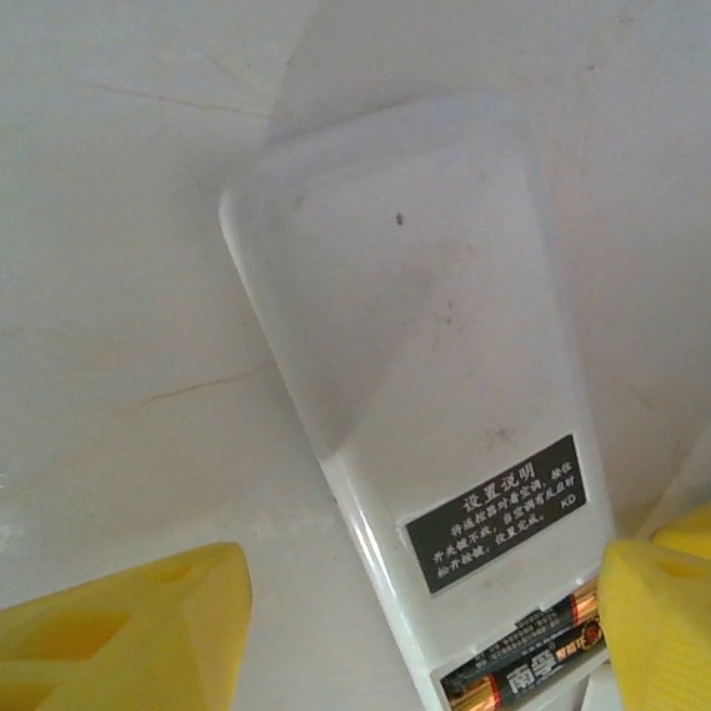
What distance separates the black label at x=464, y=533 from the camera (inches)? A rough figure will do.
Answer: 4
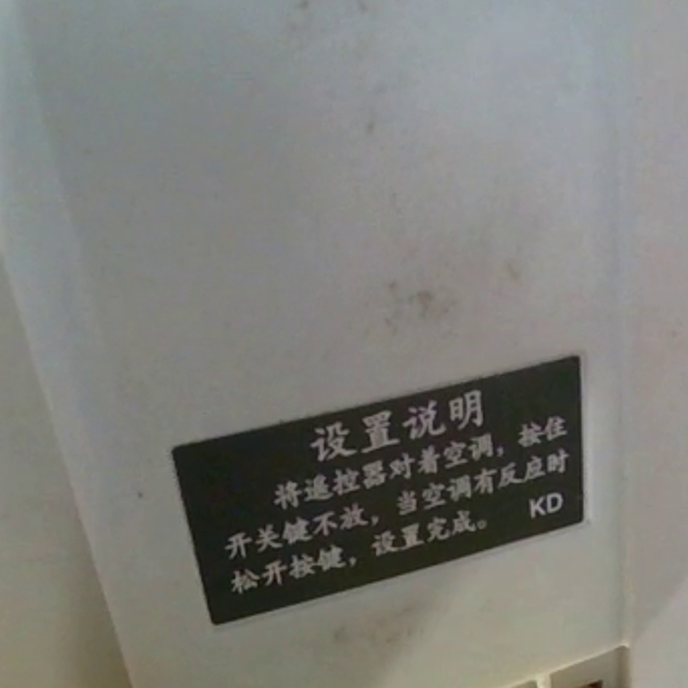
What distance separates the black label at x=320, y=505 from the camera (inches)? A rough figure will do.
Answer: 3
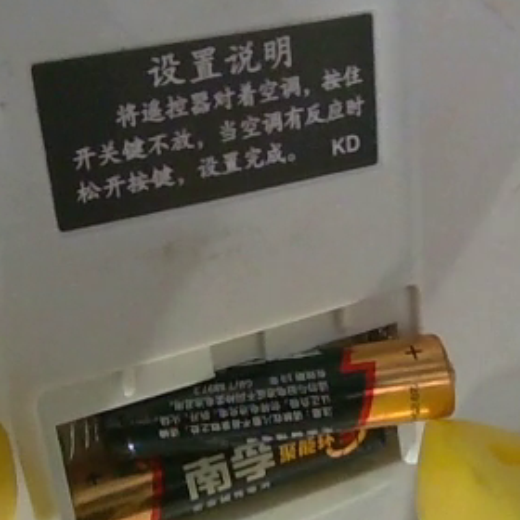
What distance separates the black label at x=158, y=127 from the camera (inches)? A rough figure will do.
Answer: 3
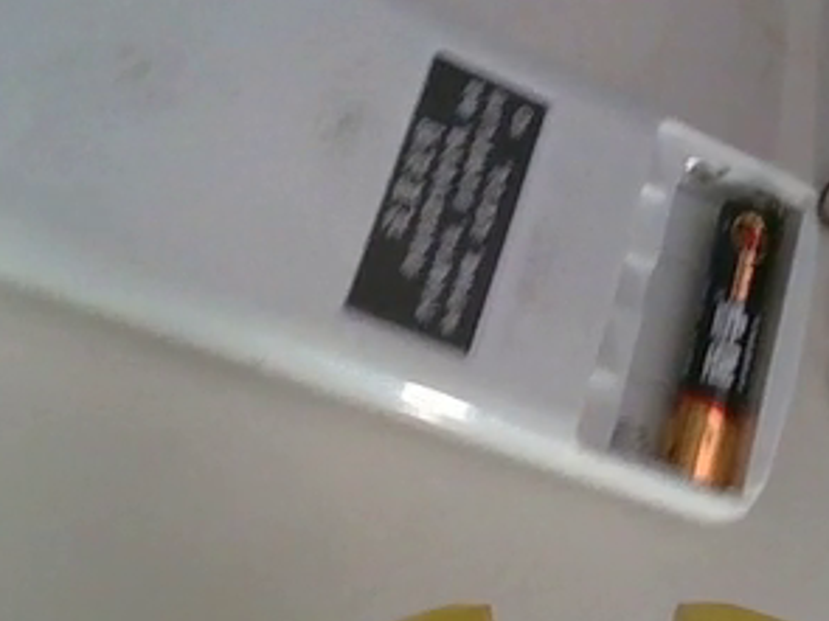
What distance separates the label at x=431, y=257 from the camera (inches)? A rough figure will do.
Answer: 6
